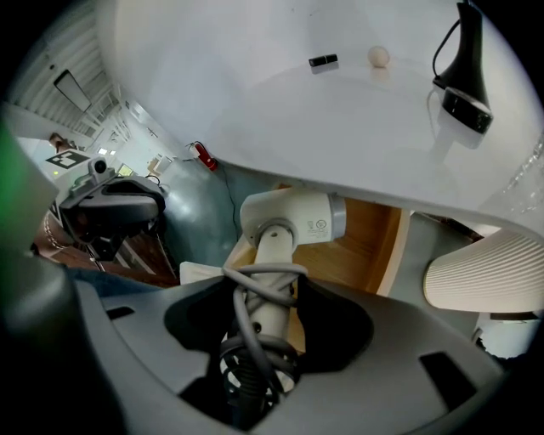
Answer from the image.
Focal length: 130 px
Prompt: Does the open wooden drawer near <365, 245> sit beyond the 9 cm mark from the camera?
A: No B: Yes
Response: B

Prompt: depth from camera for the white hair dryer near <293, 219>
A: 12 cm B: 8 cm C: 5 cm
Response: A

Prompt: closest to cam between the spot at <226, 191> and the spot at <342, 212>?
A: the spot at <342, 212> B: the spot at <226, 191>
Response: A

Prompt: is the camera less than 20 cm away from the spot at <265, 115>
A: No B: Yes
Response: B

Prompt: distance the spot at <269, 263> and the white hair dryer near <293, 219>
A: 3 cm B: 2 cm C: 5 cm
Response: C

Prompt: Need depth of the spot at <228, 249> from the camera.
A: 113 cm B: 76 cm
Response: A

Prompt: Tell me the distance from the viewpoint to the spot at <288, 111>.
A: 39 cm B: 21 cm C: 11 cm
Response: C

